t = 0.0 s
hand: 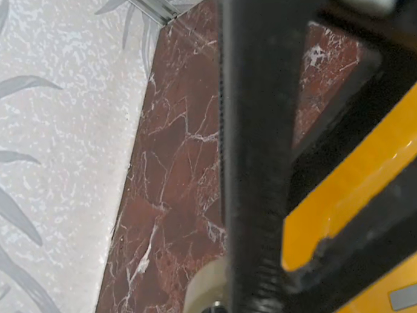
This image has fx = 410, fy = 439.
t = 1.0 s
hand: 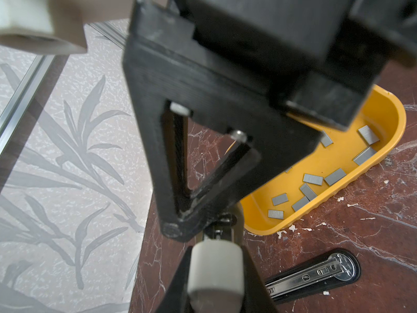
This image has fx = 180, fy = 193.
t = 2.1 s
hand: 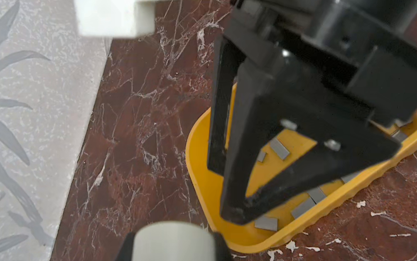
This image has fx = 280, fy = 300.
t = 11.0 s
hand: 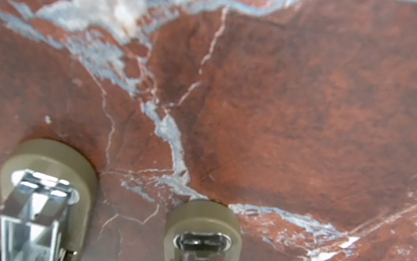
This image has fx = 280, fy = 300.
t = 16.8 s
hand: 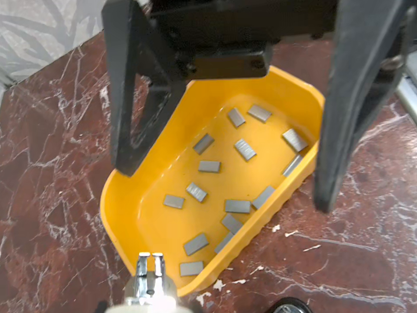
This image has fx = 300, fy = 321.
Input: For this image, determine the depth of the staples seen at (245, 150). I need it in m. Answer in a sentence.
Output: The depth is 0.367 meters.
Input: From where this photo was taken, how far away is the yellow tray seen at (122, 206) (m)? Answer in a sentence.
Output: I'd say 0.366 meters.
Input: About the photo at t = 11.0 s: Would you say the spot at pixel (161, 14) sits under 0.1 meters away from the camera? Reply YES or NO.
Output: YES.
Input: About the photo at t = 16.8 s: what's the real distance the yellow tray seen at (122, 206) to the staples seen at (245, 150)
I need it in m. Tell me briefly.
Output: About 0.164 meters apart.
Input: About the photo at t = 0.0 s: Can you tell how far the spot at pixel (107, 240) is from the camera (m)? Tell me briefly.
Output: Looks like 0.697 meters.
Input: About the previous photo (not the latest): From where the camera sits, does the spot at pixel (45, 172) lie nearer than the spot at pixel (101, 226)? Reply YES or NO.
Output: YES.
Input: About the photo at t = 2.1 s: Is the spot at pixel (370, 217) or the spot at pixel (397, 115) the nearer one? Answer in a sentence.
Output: The spot at pixel (397, 115) is nearer the lens.
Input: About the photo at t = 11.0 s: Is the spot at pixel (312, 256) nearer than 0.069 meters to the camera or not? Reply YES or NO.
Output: NO.
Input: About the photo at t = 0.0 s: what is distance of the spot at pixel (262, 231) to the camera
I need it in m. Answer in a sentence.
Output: The camera is 0.072 meters from the spot at pixel (262, 231).
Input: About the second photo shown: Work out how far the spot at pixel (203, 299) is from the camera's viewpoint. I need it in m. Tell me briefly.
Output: Approximately 0.063 meters.
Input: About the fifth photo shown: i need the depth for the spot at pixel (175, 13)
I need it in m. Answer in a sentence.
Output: It's about 0.152 meters away.
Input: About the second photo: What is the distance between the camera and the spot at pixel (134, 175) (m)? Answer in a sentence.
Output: It's about 0.649 meters away.
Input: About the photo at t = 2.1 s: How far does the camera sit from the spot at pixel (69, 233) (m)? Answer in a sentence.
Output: It's 0.560 meters away.
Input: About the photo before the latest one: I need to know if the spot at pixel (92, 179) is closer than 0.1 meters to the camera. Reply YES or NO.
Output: YES.
